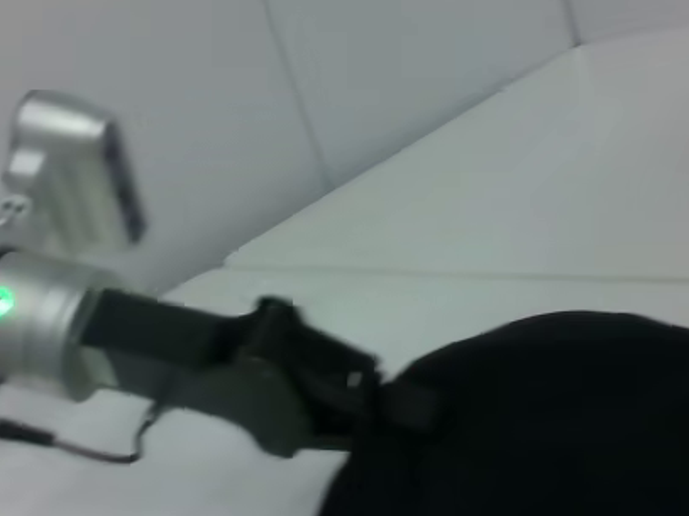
### Who is nearer to the camera, pixel 358,322 or pixel 244,176?
That would be pixel 358,322.

### Work out how far pixel 633,244 is from pixel 628,288.
Close to 64 mm.

### Distance of pixel 637,49 from the lens?
1182 mm or so.

### Hey, which is nearer the camera, pixel 628,288 or pixel 175,65?
That would be pixel 628,288.

### depth of pixel 633,244
The depth is 657 mm.

### Where along the depth axis is pixel 478,276, counting from the camera?
The camera is 704 mm from pixel 478,276.

### I'm wondering how far pixel 637,49 is from pixel 358,322.
Estimated: 639 mm.

